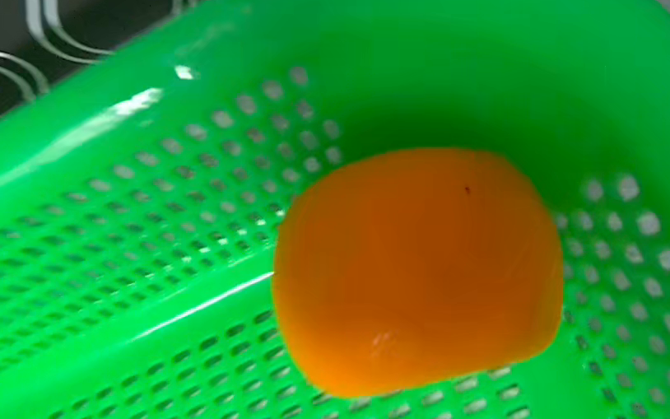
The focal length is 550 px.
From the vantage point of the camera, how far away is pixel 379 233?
12.0cm

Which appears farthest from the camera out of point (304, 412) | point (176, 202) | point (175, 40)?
point (304, 412)

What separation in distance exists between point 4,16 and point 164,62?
5.72 inches

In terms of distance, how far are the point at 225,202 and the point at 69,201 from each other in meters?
0.043

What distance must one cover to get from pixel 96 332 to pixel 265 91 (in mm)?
125

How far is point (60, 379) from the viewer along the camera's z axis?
0.213m

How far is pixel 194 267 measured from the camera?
190mm

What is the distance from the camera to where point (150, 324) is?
0.207m

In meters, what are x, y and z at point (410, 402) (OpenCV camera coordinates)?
(0.024, 0.059, 0.183)

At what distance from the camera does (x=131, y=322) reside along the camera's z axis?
0.204 metres

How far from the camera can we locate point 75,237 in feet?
0.501

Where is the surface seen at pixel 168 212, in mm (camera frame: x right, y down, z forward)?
(-48, 1, 158)

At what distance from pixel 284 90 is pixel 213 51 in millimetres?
19

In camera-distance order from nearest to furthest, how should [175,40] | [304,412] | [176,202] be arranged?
[175,40], [176,202], [304,412]

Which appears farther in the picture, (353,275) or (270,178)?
(270,178)

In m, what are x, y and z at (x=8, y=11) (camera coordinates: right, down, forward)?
(-0.130, -0.074, 0.216)

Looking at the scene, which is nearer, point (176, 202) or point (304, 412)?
point (176, 202)

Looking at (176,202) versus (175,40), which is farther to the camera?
(176,202)

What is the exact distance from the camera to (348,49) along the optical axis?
0.120 m

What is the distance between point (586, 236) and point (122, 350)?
0.549 ft

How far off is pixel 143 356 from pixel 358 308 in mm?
122

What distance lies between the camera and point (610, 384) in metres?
0.150

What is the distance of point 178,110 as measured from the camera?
12.5 cm
